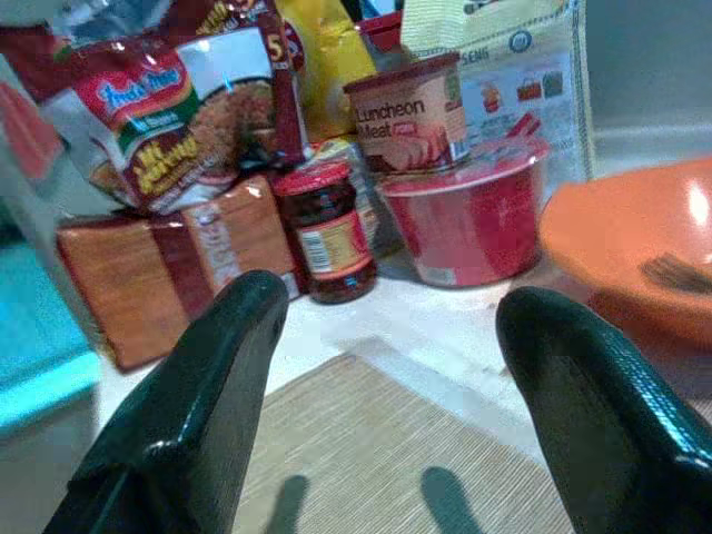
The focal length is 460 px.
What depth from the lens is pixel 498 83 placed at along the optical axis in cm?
39.4

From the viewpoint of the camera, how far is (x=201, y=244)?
0.35 metres

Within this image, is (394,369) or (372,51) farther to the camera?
(372,51)

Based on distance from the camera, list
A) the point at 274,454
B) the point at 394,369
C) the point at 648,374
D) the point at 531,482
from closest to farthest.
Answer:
the point at 648,374
the point at 531,482
the point at 274,454
the point at 394,369

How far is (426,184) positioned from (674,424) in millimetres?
265

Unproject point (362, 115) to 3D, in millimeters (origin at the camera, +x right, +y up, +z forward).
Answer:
(3, 121, 368)

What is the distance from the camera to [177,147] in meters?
0.34

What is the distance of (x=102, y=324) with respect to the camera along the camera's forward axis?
0.34 metres

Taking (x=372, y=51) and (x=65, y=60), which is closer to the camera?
(x=65, y=60)

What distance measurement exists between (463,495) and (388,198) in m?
0.21

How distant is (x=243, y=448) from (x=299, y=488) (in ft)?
0.47

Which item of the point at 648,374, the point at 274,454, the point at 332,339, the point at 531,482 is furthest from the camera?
the point at 332,339

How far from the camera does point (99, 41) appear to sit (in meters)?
0.31

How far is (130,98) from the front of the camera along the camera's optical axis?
0.32 metres

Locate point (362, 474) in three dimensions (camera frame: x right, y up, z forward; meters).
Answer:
(0.002, -0.094, 0.200)

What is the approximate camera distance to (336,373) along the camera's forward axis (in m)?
0.28

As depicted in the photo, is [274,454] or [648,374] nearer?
[648,374]

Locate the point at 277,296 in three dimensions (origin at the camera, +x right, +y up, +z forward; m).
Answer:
(-0.017, -0.007, 0.097)

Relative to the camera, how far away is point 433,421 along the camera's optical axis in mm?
218

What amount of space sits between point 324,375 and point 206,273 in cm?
13.9

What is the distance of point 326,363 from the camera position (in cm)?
28.9

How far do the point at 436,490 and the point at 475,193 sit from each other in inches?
7.28
